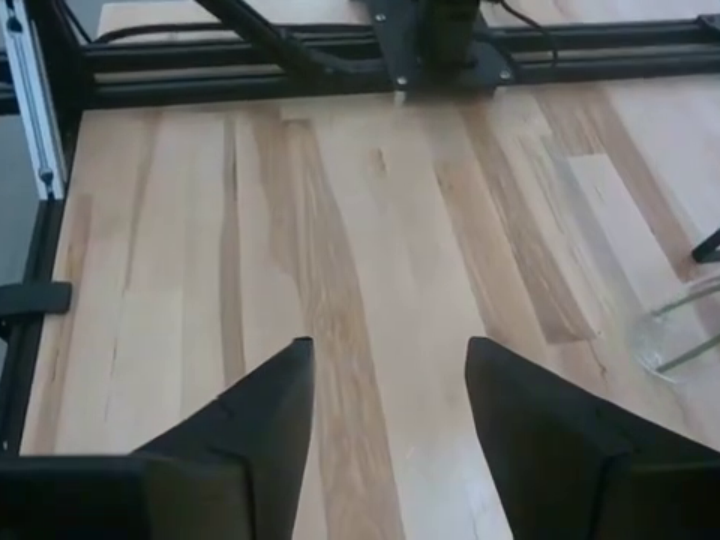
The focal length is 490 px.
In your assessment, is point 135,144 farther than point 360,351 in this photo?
Yes

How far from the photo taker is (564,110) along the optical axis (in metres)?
0.503

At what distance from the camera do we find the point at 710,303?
39.5 centimetres

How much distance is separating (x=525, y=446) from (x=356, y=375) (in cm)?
26.5

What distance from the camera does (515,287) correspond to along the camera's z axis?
388 millimetres

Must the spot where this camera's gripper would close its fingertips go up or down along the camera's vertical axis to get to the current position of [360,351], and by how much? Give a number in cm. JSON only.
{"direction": "down", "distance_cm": 4.0}

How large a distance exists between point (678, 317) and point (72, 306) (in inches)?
18.18

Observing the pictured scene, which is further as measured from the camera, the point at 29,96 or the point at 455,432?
the point at 29,96

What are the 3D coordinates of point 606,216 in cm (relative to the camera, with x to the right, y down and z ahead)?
(21.7, -4.7, 43.4)

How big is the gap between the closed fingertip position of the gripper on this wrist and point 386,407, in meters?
0.232

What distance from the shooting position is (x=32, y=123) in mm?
383

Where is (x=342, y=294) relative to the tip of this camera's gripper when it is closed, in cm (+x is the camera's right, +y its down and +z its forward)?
(-2.1, 0.0, 26.2)

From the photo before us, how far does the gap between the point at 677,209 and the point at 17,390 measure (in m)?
0.547

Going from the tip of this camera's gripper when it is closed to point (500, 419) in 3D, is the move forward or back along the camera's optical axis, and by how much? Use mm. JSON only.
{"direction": "back", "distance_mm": 20}

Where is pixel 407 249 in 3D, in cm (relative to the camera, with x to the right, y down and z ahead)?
(3.8, -1.6, 39.8)

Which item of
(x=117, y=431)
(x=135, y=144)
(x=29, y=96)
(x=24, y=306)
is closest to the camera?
(x=117, y=431)

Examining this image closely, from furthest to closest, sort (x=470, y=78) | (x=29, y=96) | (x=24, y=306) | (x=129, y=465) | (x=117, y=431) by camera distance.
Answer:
1. (x=470, y=78)
2. (x=29, y=96)
3. (x=24, y=306)
4. (x=117, y=431)
5. (x=129, y=465)

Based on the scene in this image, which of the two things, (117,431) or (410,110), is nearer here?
(117,431)

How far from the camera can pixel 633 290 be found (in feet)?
1.297

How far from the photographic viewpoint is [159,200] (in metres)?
0.404

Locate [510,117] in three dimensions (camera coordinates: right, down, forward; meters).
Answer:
(0.150, -0.152, 0.491)

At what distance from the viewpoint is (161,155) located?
430 mm

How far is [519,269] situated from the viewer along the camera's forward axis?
397mm

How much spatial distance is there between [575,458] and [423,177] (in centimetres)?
39.0

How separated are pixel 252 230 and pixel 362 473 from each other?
205 mm

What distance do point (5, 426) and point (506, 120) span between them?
485 millimetres

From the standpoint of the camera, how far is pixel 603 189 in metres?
0.449
